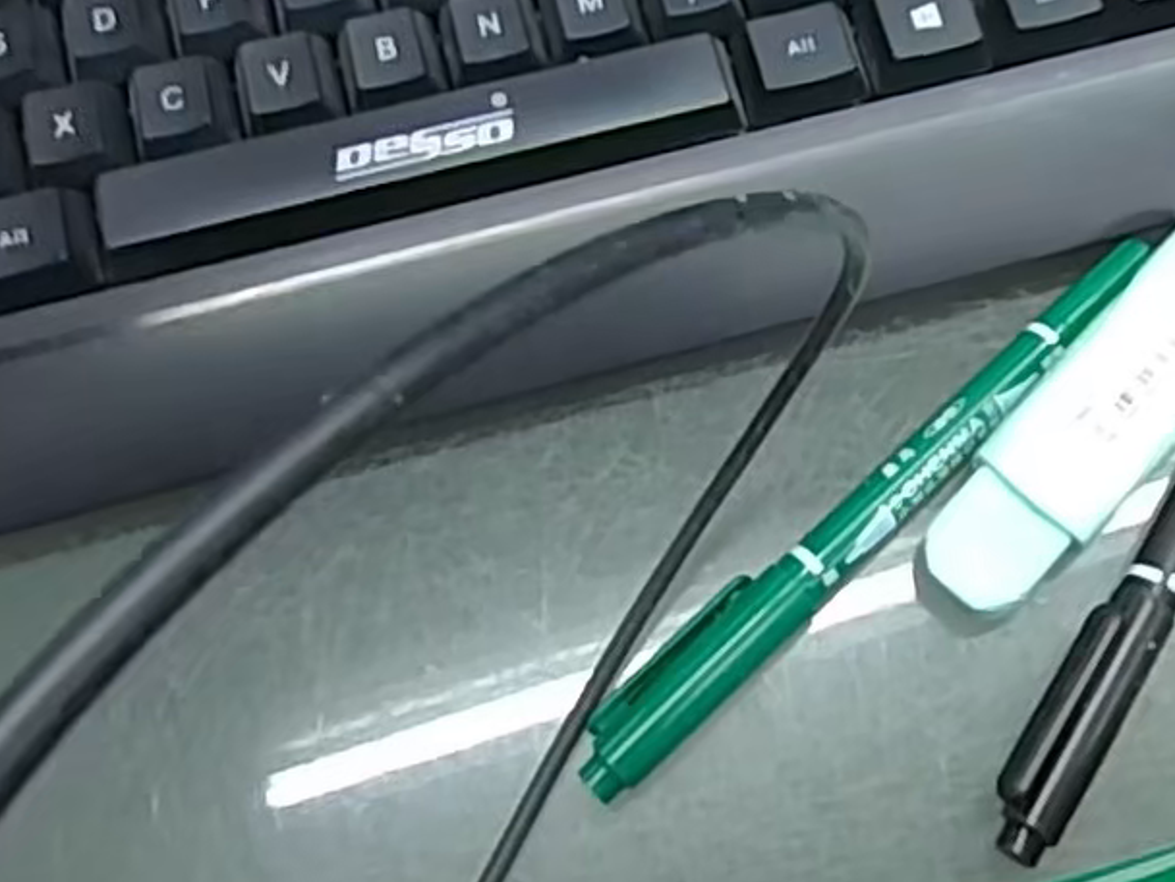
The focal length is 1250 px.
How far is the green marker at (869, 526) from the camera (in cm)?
22.2
